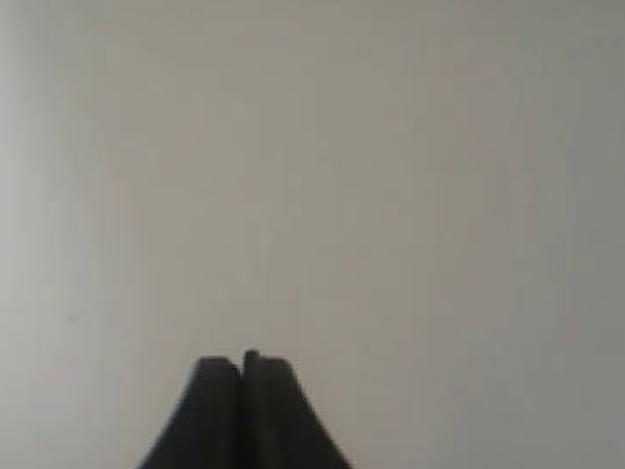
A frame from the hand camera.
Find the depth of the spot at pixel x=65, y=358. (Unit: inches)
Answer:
10.3 in
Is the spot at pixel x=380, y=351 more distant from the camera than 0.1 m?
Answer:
yes
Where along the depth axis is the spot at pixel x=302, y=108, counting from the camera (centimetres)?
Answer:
34.8 cm
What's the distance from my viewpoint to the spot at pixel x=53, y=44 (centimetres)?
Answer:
38.8 cm
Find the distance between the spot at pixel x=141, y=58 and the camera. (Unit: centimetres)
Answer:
37.8 cm
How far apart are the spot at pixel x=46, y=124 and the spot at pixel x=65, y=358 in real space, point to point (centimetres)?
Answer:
12.2 cm
